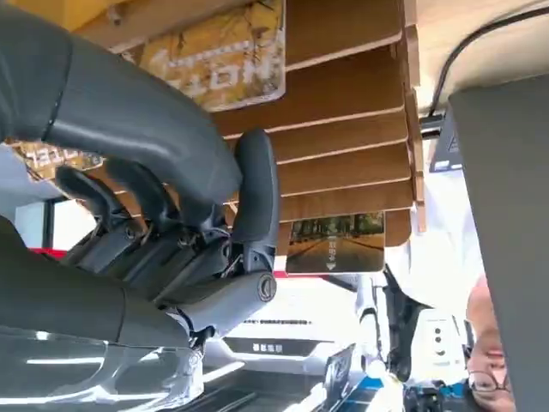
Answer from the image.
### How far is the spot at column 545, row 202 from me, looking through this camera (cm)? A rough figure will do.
27 centimeters

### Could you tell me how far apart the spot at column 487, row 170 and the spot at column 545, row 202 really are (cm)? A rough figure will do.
4 centimeters

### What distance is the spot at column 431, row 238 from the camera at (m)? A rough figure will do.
0.99 meters

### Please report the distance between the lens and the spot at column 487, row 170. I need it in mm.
294 millimeters

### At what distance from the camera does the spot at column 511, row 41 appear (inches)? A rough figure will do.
11 inches

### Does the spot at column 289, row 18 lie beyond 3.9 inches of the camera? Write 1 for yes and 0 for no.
1

